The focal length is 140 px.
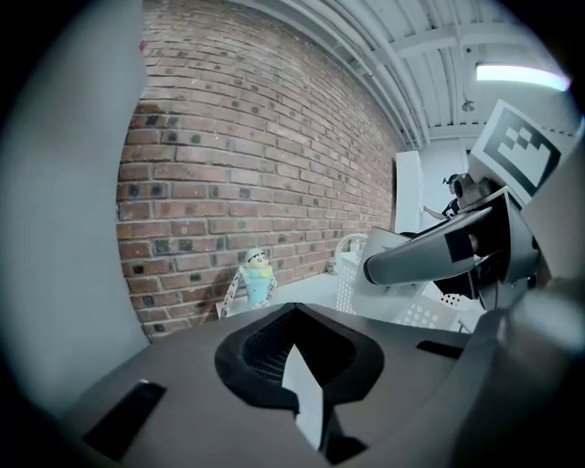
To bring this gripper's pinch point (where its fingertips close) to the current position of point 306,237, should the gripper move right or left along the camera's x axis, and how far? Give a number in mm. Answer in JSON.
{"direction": "right", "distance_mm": 64}

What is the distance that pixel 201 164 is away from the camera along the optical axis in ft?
1.226

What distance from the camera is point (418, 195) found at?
3.813ft

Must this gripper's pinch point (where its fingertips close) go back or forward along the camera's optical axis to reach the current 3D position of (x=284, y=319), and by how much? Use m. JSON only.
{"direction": "back", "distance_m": 0.018}

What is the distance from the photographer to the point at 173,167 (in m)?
0.324

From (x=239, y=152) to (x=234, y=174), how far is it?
87 millimetres

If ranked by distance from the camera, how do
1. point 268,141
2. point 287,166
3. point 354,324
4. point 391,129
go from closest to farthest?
point 354,324, point 268,141, point 287,166, point 391,129

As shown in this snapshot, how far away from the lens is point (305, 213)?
0.659 metres

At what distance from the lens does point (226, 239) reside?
46.1cm

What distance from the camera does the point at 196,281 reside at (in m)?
0.413

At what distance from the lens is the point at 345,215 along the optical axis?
86.2cm

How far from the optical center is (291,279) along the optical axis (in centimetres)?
66.1

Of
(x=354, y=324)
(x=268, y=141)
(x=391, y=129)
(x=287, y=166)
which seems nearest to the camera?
(x=354, y=324)

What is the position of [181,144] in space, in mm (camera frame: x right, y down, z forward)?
(-352, -292, 322)

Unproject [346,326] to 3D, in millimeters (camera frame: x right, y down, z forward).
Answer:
(31, 51, 67)

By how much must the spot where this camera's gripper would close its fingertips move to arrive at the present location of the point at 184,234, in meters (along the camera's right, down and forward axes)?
(-0.352, -0.060, 0.267)

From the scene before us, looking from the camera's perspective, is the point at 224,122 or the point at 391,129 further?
the point at 391,129

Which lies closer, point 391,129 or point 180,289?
point 180,289

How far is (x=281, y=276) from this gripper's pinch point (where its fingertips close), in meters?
0.536

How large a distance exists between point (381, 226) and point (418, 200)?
53.5 cm

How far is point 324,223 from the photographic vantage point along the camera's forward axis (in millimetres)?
749

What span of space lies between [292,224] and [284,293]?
1.011 ft

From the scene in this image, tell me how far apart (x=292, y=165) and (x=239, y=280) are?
51.0 cm

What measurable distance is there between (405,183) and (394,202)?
0.303 m

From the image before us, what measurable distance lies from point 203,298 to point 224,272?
4.95 inches

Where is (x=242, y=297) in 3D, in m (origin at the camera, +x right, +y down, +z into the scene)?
(-0.199, 0.247, 0.515)
